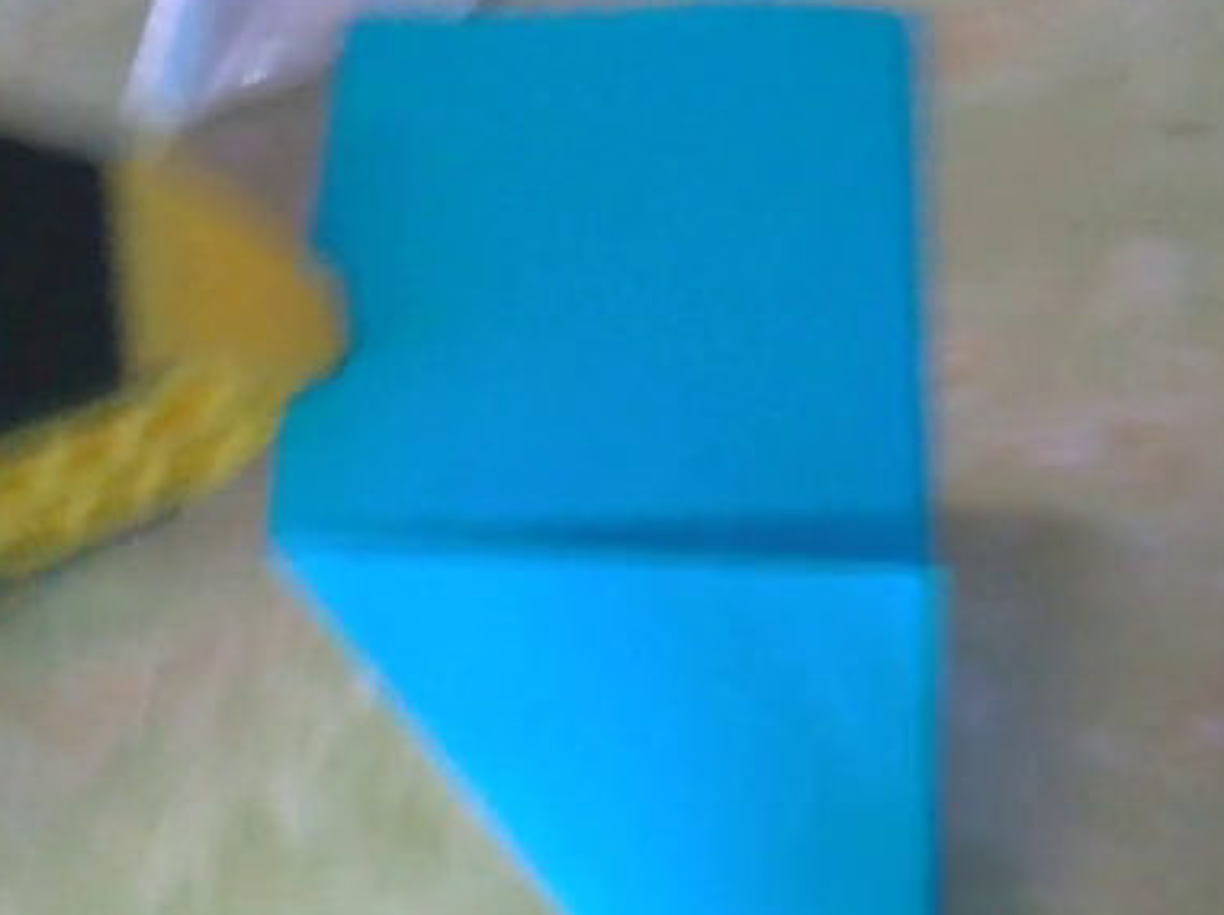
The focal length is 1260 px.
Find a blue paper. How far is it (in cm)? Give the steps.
Location: (599, 496)
Opposite edges: (364, 658), (933, 658)
Apparent size = 933 − 364 = 569 px
True size ≈ 7.9 cm
Depth = focal length × true size / apparent size = 1260 × 7.9 / 569 = 17.5 cm
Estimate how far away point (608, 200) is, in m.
0.200
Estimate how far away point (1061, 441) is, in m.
0.183
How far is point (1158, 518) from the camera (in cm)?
17.3
